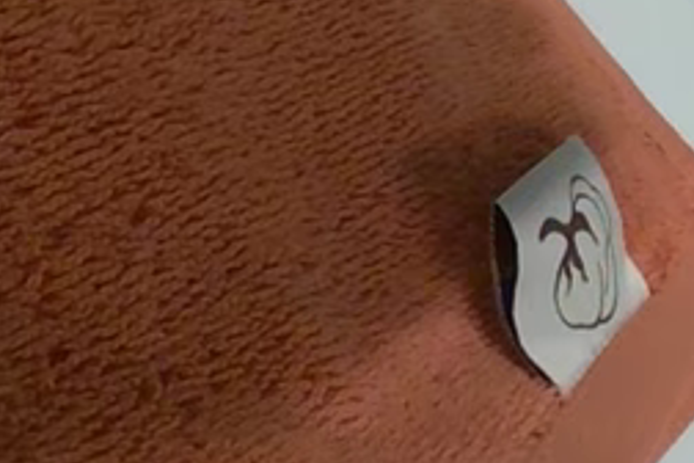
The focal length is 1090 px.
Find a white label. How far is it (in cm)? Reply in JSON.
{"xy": [565, 263], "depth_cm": 18.1}
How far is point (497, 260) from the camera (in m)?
0.17
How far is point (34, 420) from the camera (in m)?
0.11
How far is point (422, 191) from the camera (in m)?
0.17
